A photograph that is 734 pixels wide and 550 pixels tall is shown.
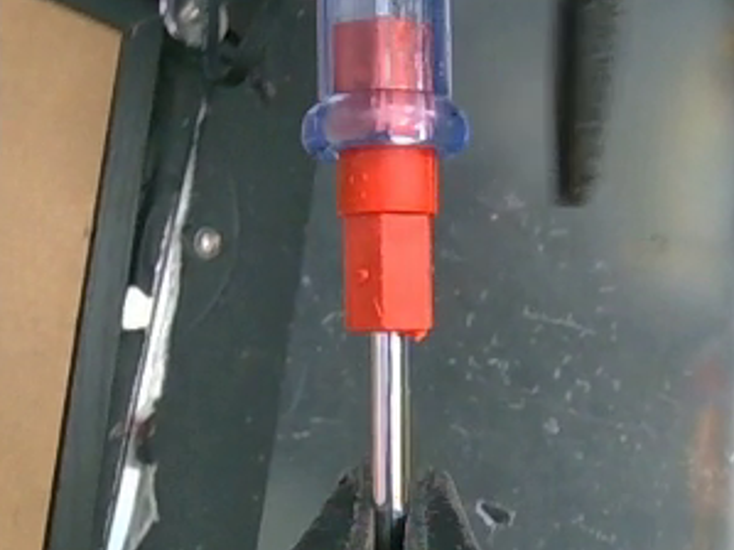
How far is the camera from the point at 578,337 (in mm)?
549

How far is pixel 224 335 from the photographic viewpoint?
40.1 centimetres

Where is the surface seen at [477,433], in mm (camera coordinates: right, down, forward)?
(56, 81, 483)

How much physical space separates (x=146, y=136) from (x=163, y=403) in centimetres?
10.5

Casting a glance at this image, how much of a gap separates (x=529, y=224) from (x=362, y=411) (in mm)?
166

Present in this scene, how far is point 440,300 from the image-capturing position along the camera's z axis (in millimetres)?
485

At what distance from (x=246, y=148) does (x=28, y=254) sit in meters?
0.114

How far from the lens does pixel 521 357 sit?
51.5cm

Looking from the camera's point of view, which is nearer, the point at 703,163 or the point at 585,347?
the point at 585,347

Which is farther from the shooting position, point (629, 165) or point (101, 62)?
point (629, 165)

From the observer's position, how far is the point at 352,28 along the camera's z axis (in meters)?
0.116

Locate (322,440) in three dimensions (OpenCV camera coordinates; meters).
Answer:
(-0.019, 0.073, 0.421)

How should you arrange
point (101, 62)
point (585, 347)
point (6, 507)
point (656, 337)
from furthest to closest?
point (656, 337), point (585, 347), point (101, 62), point (6, 507)

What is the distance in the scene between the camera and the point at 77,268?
36.1 centimetres

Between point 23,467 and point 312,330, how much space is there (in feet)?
0.464

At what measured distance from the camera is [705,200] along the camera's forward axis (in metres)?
0.666

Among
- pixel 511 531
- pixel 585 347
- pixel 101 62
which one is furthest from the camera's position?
pixel 585 347

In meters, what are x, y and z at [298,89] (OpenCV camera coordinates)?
(-0.030, -0.084, 0.454)

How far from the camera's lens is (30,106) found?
14.33 inches

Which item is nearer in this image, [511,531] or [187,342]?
[187,342]

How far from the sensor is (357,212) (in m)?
0.116

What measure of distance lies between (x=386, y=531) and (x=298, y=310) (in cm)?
30.9

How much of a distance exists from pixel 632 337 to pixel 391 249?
49.4cm
